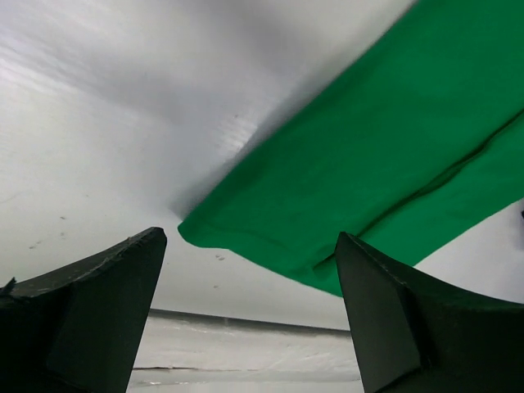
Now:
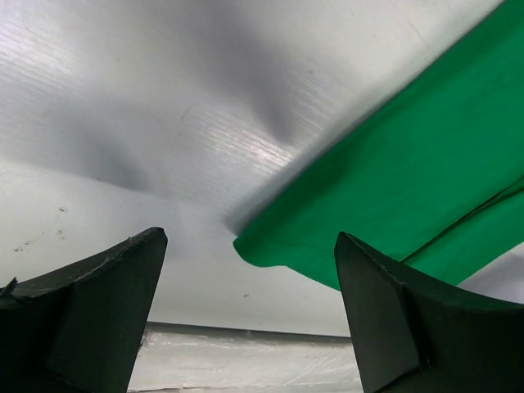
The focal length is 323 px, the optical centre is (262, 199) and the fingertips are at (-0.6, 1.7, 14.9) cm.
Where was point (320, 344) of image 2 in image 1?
[292, 333]
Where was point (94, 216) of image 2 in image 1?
[85, 221]
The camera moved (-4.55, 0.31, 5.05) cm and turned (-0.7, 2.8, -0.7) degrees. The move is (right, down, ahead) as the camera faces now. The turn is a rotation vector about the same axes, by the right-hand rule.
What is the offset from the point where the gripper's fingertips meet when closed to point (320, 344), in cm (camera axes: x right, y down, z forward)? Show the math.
Same point in image 1: (292, 333)
Lens distortion: small
With the camera's turn undone = (292, 333) rotated by (0.7, -2.8, 0.7) degrees = (274, 328)
Disparity in x = 274 - 320 = -46 px
Pixels from centre = 274 - 262 = 12 px
Depth = (focal length · move right - pixels from centre · move ahead) / disparity = (323 · (-4.55) - 12 · 5.05) / (-46) = (-1469.65 - 60.6) / (-46) = -1530.25 / (-46) = 33.3 cm
Right of the camera ≈ 6.1 cm
Down from the camera ≈ 15.1 cm
Offset = (right, down, depth) - fingertips = (6.1, 15.1, 33.3) - (-0.6, 1.7, 14.9) = (6.7, 13.4, 18.4) cm
Between the fingers? no
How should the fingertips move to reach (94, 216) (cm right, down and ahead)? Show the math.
Same point in image 1: (85, 221)
Lens distortion: small
With the camera's turn undone = (85, 221) rotated by (0.7, -2.8, 0.7) degrees = (64, 215)
Disparity in x = 64 - 94 = -30 px
Pixels from centre = 64 - 262 = -198 px
Depth = (focal length · move right - pixels from centre · move ahead) / disparity = (323 · (-4.55) - (-198) · 5.05) / (-30) = (-1469.65 - (-999.9)) / (-30) = -469.75 / (-30) = 15.7 cm
Right of the camera = (x - centre x) · depth / focal length = (94 - 262) · 15.7 / 323 = -8.2 cm
Down from the camera = (y - centre y) · depth / focal length = (216 - 199) · 15.7 / 323 = 0.8 cm
Offset = (right, down, depth) - fingertips = (-8.2, 0.8, 15.7) - (-0.6, 1.7, 14.9) = (-7.6, -0.9, 0.8) cm
Between the fingers? no
